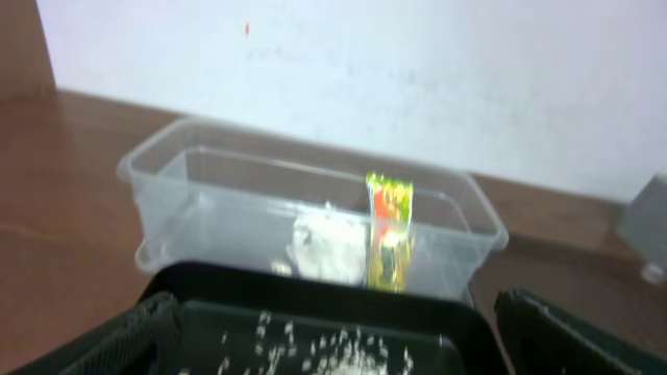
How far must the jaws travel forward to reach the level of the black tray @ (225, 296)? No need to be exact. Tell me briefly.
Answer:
Looks like 146mm.
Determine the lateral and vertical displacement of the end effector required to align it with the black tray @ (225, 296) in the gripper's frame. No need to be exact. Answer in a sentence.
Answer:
You'd move 93mm left and 136mm down.
